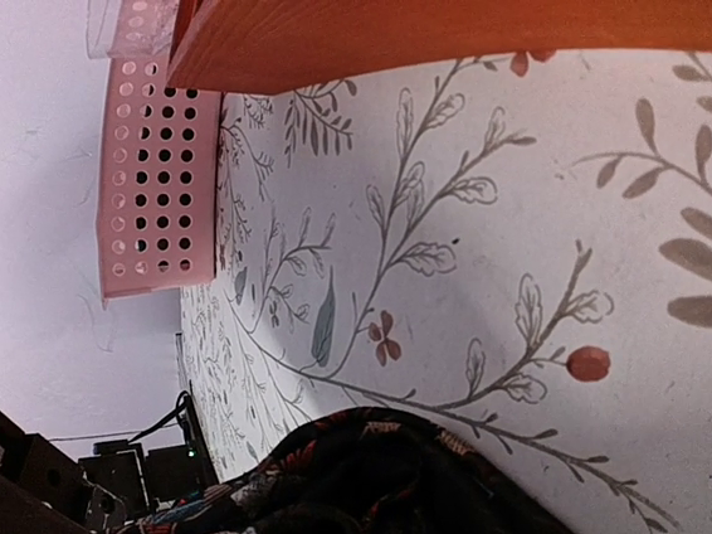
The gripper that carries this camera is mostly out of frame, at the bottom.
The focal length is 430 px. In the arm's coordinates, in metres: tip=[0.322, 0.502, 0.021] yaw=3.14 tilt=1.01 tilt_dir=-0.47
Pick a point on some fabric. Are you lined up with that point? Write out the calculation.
Fabric: pixel (371, 506)
Going straight down, the gripper lands at: (431, 509)
Offset right in the image ≈ 0.006 m, ignoring height (the point only appears left of the landing spot because of the viewpoint)
Offset up in the image ≈ 0.011 m
Image right, in the arm's axes = (cos(yaw), sin(yaw)) = (cos(3.14), sin(3.14)) = (-1.000, 0.002)
Image up, in the arm's axes = (-sin(yaw), cos(yaw)) = (-0.002, -1.000)
Move = offset right × image right + offset up × image up = 0.006 × (-1.000, 0.002) + 0.011 × (-0.002, -1.000) = (-0.006, -0.011) m
Target = tip + move = (0.322, 0.502) + (-0.006, -0.011) = (0.316, 0.491) m
Distance to move = √((-0.006)² + (-0.011)²) = 0.013 m
Lined up (within 0.02 m)? 0.013 < 0.02, so yes
